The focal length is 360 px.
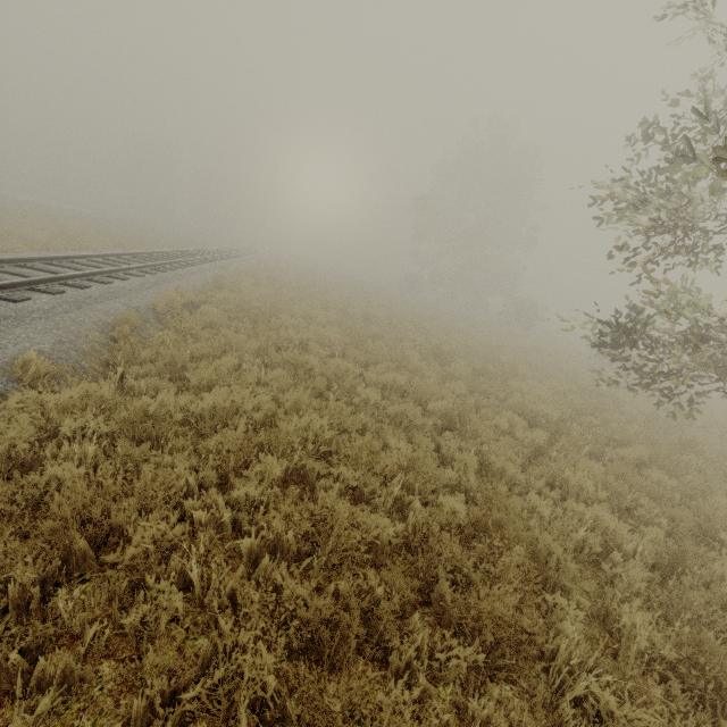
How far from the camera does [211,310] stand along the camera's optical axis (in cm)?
1144

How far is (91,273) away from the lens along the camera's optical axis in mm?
9703

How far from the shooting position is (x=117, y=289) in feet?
31.9

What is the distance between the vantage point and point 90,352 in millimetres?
6176

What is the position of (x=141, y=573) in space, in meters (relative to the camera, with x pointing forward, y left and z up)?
(2.95, 1.80, -1.70)

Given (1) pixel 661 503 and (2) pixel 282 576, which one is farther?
(1) pixel 661 503

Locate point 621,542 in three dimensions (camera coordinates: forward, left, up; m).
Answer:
(4.70, -3.34, -2.31)

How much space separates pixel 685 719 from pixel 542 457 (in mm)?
4792

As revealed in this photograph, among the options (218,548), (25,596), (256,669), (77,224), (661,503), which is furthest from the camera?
(77,224)

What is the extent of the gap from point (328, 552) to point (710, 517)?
20.8ft

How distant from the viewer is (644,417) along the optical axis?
11.0 m

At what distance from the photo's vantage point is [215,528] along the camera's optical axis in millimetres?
3695

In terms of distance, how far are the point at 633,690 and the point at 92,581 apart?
165 inches

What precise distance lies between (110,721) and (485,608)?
8.54 ft

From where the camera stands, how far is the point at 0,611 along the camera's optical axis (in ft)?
8.52

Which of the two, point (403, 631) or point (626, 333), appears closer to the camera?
point (403, 631)

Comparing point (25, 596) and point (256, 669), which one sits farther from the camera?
point (25, 596)

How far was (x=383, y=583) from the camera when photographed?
3.19 metres

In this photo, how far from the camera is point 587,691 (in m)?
2.82

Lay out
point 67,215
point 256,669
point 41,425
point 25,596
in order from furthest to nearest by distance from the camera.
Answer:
point 67,215, point 41,425, point 25,596, point 256,669
